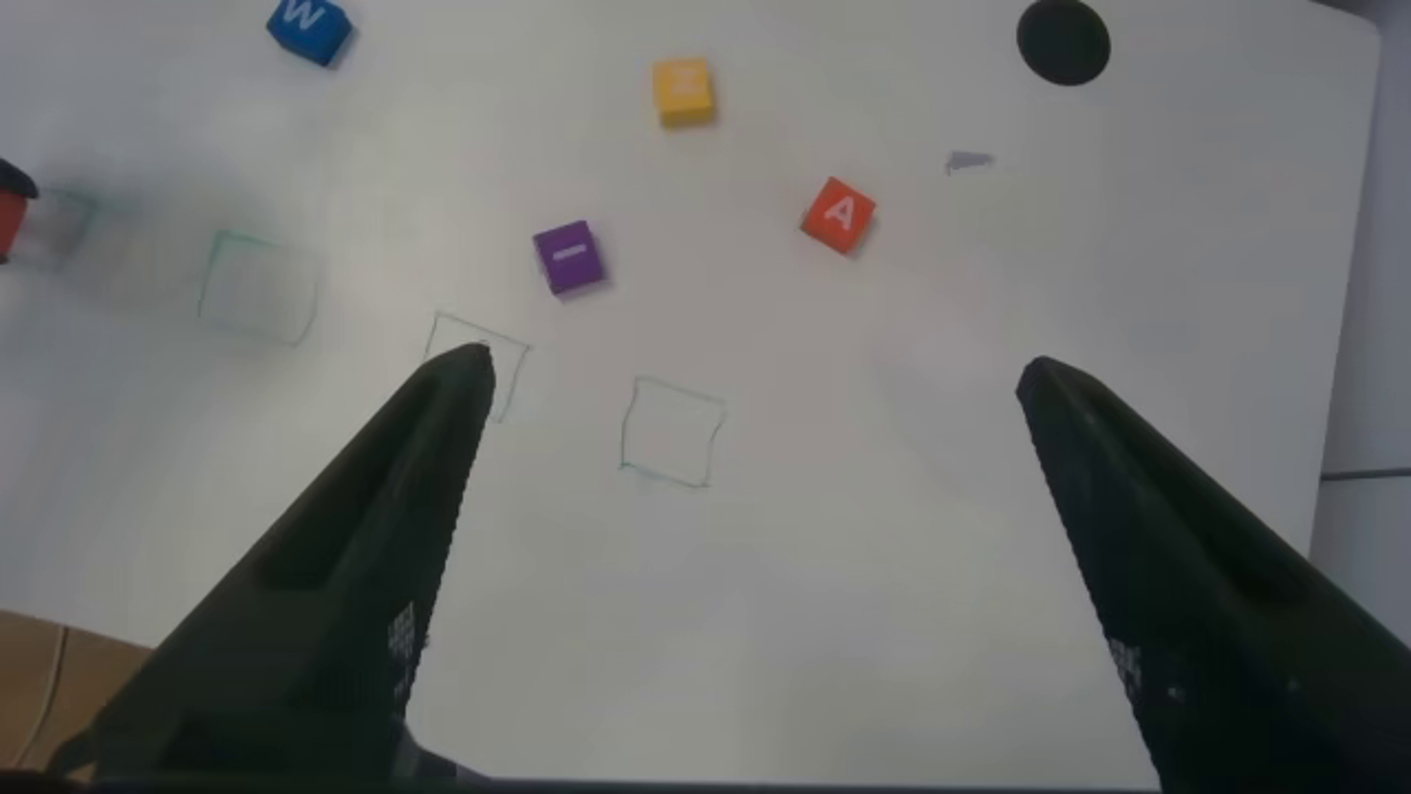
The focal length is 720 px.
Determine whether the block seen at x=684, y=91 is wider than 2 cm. Yes.
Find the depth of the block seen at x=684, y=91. Approximately 0.390 m.
